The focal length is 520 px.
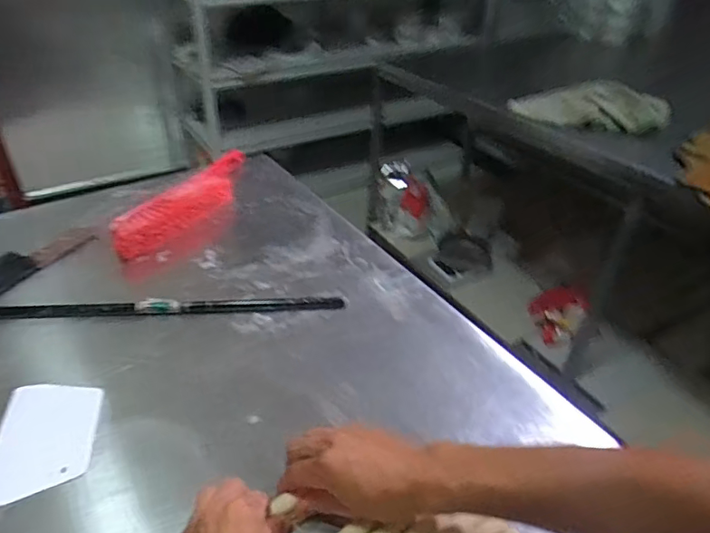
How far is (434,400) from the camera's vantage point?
619 millimetres

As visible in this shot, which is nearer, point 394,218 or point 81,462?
point 81,462

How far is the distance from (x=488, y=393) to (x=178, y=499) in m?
0.366

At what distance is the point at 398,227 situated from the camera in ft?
6.779

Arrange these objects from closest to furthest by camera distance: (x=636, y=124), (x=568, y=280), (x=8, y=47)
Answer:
(x=636, y=124) → (x=568, y=280) → (x=8, y=47)

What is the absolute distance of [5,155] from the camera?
2377 mm

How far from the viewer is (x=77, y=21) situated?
7.438 feet

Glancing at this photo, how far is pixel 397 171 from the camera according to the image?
6.794 ft

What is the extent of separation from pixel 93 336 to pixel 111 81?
7.307 feet

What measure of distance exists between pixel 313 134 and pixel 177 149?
813 mm

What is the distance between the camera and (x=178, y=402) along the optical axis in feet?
1.968

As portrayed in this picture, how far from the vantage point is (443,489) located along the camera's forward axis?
429mm

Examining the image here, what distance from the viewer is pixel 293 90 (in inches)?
95.55

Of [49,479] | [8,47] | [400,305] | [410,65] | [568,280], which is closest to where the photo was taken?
[49,479]

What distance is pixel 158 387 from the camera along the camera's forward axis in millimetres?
614

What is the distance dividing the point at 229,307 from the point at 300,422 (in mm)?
226

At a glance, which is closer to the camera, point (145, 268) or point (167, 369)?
point (167, 369)

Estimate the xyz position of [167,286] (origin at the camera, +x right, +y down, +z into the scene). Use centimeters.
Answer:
(-29.4, 3.2, 79.4)

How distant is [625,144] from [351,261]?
0.828 m

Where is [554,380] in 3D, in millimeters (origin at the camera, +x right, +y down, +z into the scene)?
(602, 344, 1594)

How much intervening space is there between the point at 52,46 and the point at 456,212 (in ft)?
6.396

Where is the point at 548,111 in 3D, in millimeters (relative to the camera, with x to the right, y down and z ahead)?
(553, -445, 1511)

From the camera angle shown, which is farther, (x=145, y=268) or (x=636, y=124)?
(x=636, y=124)
